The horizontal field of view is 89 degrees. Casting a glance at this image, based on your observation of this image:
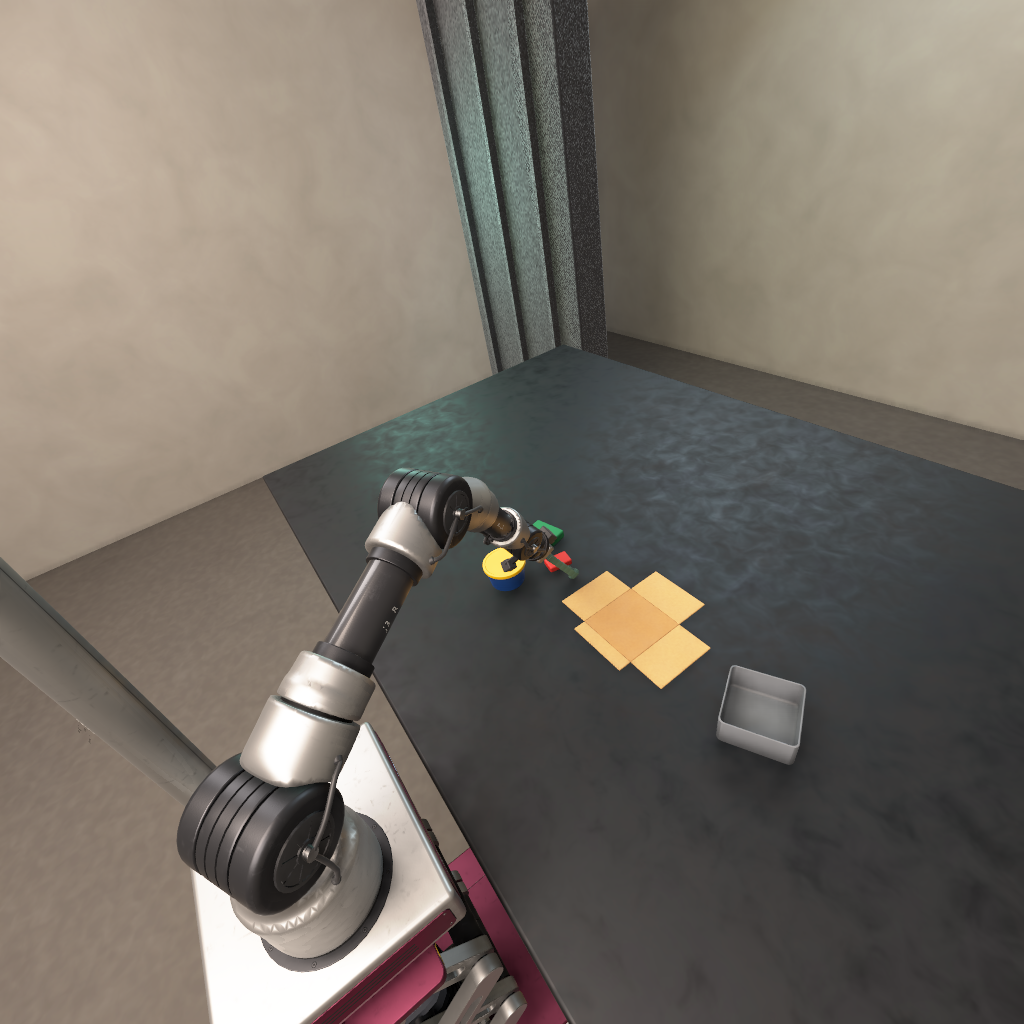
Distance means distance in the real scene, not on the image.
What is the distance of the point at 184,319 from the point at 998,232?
4106mm

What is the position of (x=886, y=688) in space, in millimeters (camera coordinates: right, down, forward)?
(657, 310, 905)

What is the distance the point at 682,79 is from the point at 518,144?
161.4 cm

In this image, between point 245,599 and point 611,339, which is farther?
point 611,339

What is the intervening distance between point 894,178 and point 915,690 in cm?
275.8

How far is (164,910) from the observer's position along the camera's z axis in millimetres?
1555

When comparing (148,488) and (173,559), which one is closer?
(173,559)

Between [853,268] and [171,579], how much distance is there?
4.12m

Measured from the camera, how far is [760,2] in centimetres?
261.0

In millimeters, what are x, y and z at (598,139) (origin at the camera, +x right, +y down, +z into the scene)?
(637, -2744, 3798)

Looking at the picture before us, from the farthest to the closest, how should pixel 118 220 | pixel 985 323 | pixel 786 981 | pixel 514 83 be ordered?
1. pixel 118 220
2. pixel 985 323
3. pixel 514 83
4. pixel 786 981

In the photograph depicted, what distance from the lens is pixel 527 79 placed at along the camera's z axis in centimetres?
203.7

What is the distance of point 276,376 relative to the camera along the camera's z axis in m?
3.38

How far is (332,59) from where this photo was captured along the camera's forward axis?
284.0cm

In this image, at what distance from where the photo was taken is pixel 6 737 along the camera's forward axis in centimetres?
217.9

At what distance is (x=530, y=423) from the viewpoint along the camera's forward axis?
1.88m

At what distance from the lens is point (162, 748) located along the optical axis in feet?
1.91

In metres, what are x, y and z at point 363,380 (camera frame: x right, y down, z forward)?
(-1.070, -0.948, 3.714)

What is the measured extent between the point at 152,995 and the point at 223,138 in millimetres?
3589

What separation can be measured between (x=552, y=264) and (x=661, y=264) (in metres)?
1.78

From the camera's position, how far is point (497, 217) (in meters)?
2.66

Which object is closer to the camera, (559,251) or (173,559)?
(559,251)

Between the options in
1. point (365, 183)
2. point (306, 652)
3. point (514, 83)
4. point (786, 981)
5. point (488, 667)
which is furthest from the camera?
point (365, 183)
